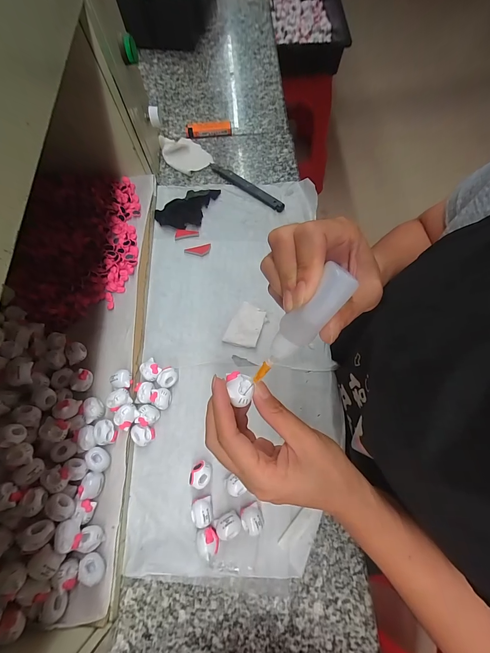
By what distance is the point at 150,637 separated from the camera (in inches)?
10.65

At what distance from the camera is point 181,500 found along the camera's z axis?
0.30 meters

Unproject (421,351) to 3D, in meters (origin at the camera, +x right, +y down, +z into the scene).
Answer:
(0.125, 0.018, 0.201)

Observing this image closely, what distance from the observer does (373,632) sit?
0.27 metres

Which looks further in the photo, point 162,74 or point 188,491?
point 162,74

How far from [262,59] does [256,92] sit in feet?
0.38

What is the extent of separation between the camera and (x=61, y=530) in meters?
0.26

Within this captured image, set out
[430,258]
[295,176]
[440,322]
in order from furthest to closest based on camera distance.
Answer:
[295,176], [430,258], [440,322]

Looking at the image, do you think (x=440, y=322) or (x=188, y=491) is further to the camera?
(x=188, y=491)

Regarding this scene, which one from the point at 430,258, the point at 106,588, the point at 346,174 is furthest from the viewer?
the point at 346,174

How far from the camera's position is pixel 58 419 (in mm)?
294

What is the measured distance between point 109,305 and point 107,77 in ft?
0.85

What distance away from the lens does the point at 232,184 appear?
45.6 cm

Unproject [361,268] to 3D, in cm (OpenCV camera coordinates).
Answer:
(7.4, -3.7, 17.9)

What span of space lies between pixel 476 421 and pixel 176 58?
2.581ft

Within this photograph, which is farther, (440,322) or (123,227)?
(123,227)

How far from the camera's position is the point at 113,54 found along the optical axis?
1.088 ft

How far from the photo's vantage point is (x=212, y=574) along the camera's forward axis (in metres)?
0.28

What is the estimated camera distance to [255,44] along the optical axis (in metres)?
0.60

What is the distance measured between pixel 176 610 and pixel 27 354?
0.31 m

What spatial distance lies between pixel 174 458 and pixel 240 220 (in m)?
0.34

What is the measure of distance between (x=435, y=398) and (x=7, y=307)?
0.46 metres

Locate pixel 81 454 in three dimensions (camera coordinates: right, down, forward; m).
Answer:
(-0.175, 0.137, 0.304)
